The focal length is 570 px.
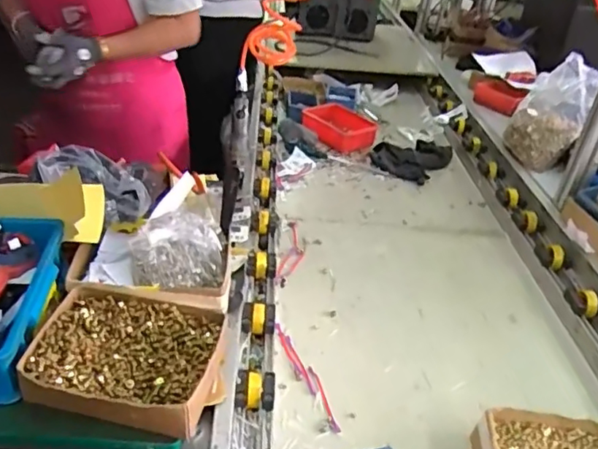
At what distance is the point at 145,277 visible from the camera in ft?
2.525

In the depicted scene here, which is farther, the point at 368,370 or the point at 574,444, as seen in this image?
the point at 368,370

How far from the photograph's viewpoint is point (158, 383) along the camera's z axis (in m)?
0.633

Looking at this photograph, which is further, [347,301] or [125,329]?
[347,301]

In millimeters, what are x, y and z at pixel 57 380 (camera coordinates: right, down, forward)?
(-271, 174, 607)

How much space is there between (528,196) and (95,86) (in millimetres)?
1023

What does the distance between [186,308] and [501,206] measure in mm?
841

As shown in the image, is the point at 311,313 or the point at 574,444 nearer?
the point at 574,444

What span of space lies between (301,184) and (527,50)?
1.038 m

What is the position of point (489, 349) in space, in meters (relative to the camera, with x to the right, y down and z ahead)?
(0.304, 0.202, 0.925)

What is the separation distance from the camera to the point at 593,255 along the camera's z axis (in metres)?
1.042

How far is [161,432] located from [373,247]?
652 millimetres

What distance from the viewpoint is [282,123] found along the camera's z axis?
1.587 meters

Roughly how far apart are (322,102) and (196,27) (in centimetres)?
60.8

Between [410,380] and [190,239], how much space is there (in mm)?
387

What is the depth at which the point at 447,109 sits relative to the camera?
1774 mm

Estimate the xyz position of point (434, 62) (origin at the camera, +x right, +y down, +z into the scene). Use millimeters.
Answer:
(510, -612, 2227)

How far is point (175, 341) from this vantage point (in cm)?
70.1

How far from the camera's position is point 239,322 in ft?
2.671

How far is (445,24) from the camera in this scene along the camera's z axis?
88.42 inches

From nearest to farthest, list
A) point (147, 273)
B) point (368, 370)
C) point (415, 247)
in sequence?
point (147, 273) → point (368, 370) → point (415, 247)

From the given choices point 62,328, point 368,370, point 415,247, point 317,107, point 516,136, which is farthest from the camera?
point 317,107

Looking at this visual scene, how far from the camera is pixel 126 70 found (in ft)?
4.138
